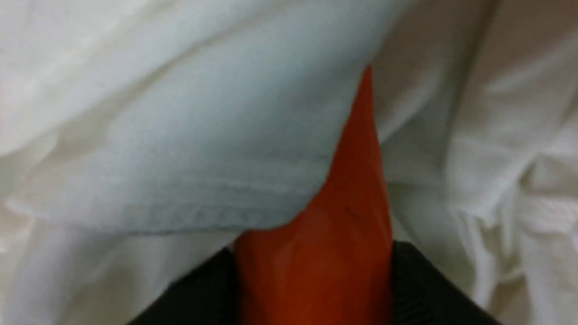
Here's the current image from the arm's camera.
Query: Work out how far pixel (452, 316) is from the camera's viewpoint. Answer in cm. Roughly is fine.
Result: 8
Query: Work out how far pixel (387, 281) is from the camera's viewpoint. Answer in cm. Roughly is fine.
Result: 10
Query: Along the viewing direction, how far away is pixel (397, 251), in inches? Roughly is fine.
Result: 4
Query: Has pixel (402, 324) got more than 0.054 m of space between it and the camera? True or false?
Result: True.
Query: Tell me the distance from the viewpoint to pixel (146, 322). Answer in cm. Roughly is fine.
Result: 8
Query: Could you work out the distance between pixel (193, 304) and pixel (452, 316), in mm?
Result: 45
